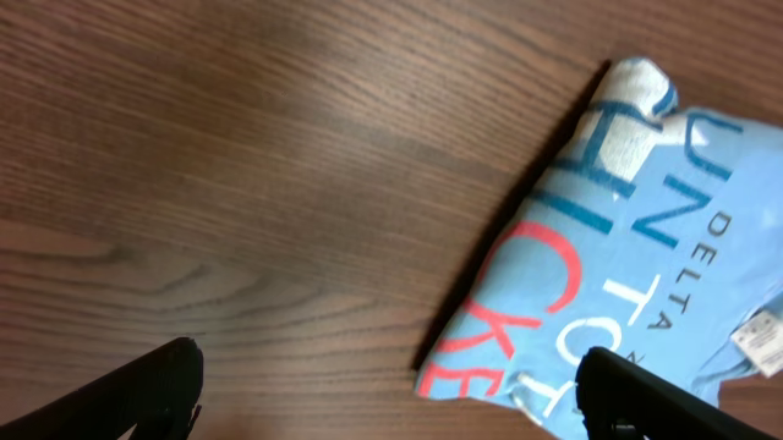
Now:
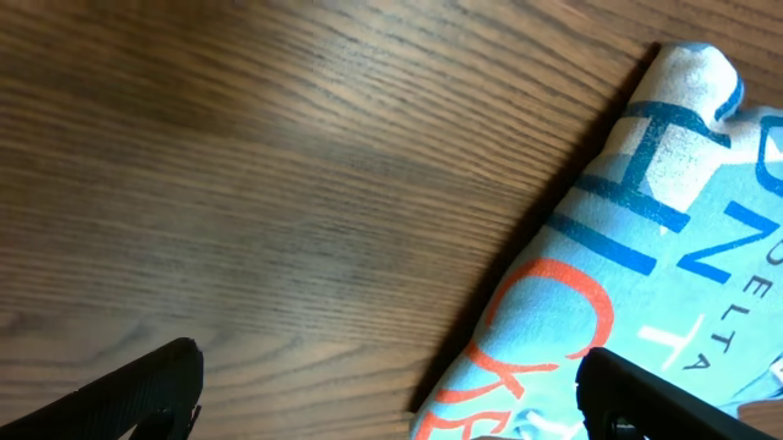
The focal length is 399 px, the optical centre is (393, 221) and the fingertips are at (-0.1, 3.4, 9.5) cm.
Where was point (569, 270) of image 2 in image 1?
[544, 230]
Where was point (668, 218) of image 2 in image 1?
[618, 186]
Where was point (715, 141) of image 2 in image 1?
[649, 127]
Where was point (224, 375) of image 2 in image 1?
[260, 317]
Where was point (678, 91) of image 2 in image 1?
[621, 91]
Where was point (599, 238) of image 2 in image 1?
[566, 202]
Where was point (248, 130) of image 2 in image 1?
[298, 112]
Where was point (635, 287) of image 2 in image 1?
[598, 245]
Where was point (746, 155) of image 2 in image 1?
[675, 138]
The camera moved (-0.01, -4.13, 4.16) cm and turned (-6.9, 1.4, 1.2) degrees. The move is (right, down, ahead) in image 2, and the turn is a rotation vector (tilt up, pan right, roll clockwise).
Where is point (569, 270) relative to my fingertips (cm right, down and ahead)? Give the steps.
Same point in image 1: (544, 230)
Lens distortion: small
With the camera's turn undone = (544, 230) rotated by (6.9, -1.4, -1.2) degrees = (533, 179)
Disparity in y = 179 - 270 = -91 px
Pixels from centre = 179 - 221 = -42 px
Depth = (focal length * move down - pixels from centre * move ahead) / disparity = (399 * (-4.13) - (-42) * 4.16) / (-91) = (-1647.87 - (-174.72)) / (-91) = -1473.15 / (-91) = 16.2 cm
Right of the camera = (x - centre x) * depth / focal length = (569 - 393) * 16.2 / 399 = 7.1 cm
Down from the camera = (y - centre y) * depth / focal length = (270 - 221) * 16.2 / 399 = 2.0 cm
From the fingertips = (right, down, depth) - fingertips = (7.1, 2.0, 16.2) - (-0.1, 3.4, 9.5) = (7.2, -1.4, 6.7) cm
Would the fingertips close on that exact spot? no
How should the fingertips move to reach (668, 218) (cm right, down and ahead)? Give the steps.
Same point in image 1: (618, 186)
Lens distortion: small
With the camera's turn undone = (618, 186) rotated by (6.9, -1.4, -1.2) degrees = (608, 133)
Disparity in y = 133 - 218 = -85 px
Pixels from centre = 133 - 221 = -88 px
Depth = (focal length * move down - pixels from centre * move ahead) / disparity = (399 * (-4.13) - (-88) * 4.16) / (-85) = (-1647.87 - (-366.08)) / (-85) = -1281.79 / (-85) = 15.1 cm
Right of the camera = (x - centre x) * depth / focal length = (668 - 393) * 15.1 / 399 = 10.4 cm
Down from the camera = (y - centre y) * depth / focal length = (218 - 221) * 15.1 / 399 = -0.1 cm
From the fingertips = (right, down, depth) - fingertips = (10.4, -0.1, 15.1) - (-0.1, 3.4, 9.5) = (10.5, -3.5, 5.6) cm
Would the fingertips close on that exact spot? no
